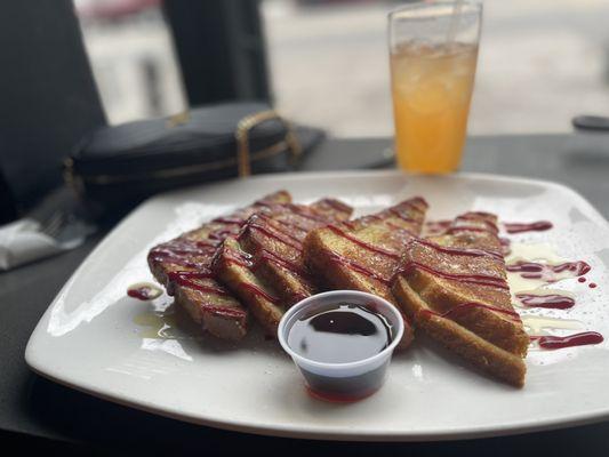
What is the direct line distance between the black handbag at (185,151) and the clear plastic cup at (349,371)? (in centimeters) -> 27.5
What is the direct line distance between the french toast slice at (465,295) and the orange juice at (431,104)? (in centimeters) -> 20.6
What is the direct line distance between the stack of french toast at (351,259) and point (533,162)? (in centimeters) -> 25.3
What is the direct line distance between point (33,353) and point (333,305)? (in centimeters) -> 16.7
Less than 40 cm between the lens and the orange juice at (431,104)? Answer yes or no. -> no
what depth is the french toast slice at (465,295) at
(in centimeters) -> 47.5
